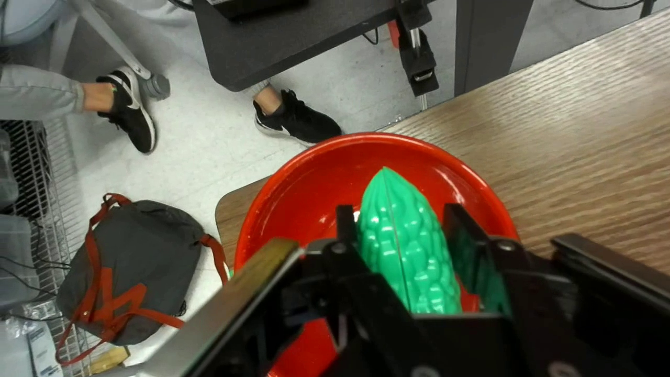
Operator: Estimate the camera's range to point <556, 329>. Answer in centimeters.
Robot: 7.8 cm
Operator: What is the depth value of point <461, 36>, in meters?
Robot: 0.547 m
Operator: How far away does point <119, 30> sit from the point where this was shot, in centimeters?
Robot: 127.7 cm
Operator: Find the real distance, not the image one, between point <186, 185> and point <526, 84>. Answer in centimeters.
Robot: 105.2 cm
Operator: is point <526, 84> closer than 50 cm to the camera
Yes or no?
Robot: yes
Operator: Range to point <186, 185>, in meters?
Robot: 1.133 m
